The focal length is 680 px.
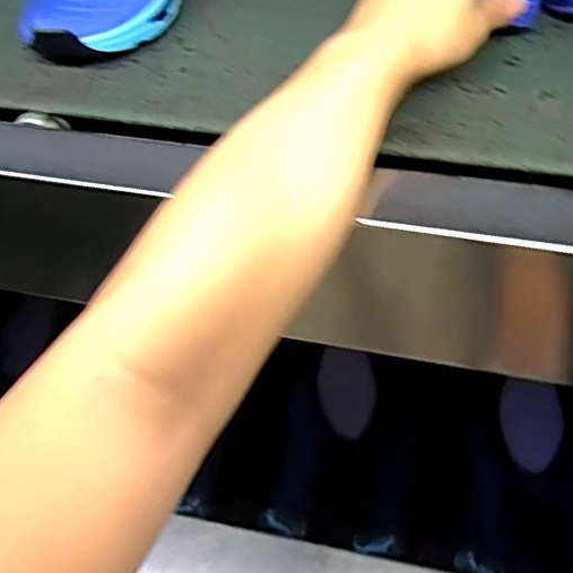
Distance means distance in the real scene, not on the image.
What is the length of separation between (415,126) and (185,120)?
0.404 feet

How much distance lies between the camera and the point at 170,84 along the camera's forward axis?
15.28 inches

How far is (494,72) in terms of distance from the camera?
1.281 feet

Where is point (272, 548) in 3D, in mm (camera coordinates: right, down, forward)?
(-12, 230, 628)

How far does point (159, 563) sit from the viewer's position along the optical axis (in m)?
0.627

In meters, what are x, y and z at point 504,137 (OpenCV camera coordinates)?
(0.114, -0.079, 0.350)

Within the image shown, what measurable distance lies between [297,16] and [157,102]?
139 millimetres

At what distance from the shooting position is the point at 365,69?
12.05 inches

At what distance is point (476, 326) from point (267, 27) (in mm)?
437

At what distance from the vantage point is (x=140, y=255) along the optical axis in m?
0.248

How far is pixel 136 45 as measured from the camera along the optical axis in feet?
1.332

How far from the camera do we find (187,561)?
2.059ft

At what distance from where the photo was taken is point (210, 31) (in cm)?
43.2

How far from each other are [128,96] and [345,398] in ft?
1.563

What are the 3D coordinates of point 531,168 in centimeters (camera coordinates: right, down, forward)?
(12.2, -6.0, 33.5)

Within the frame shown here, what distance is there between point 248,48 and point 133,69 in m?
0.074

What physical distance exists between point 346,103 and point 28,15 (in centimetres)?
22.9

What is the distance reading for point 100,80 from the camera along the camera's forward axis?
39.3cm
